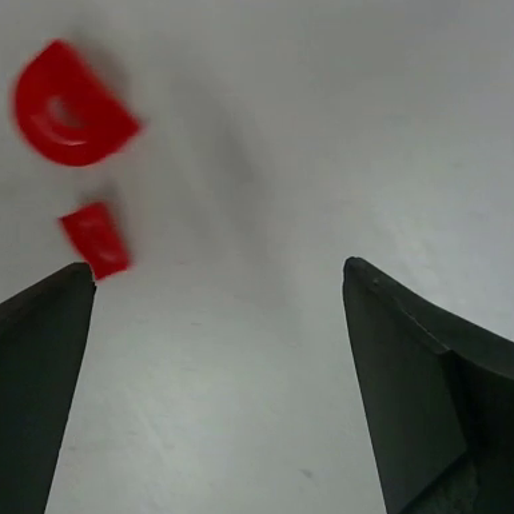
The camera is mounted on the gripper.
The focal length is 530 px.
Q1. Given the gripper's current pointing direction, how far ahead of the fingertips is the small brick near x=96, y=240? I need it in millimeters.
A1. Close to 51 mm.

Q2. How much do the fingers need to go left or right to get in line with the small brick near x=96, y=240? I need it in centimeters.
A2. 5 cm to the left or so.

